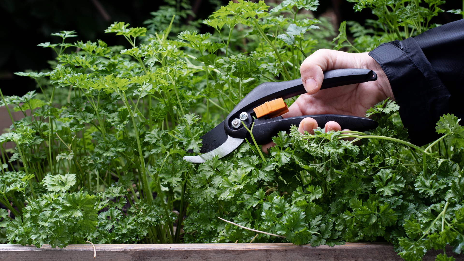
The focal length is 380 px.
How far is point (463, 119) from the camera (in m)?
0.380
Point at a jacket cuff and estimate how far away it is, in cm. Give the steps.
Pixel: (413, 88)
Edges: (395, 41), (435, 139)
Apparent size = √((435 - 395)² + (139 - 41)²) = 106 px
Real size ≈ 10.3 cm
Depth = focal length × real size / apparent size = 380 × 10.3 / 106 = 36.9 cm
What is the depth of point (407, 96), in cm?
37.5
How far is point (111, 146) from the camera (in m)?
0.382
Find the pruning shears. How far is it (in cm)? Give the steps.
Pixel: (272, 110)
Edges: (184, 158), (376, 78)
Apparent size = √((376 - 184)² + (158 - 78)²) = 208 px
Real size ≈ 20.2 cm
Depth = focal length × real size / apparent size = 380 × 20.2 / 208 = 36.9 cm
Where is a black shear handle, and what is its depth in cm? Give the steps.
Pixel: (299, 88)
Edges: (230, 112), (374, 71)
Apparent size = √((374 - 230)² + (112 - 71)²) = 150 px
Real size ≈ 14.4 cm
Depth = focal length × real size / apparent size = 380 × 14.4 / 150 = 36.5 cm
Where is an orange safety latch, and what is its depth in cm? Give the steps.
Pixel: (272, 108)
Edges: (255, 112), (286, 106)
Apparent size = √((286 - 255)² + (112 - 106)²) = 32 px
Real size ≈ 3.1 cm
Depth = focal length × real size / apparent size = 380 × 3.1 / 32 = 36.8 cm
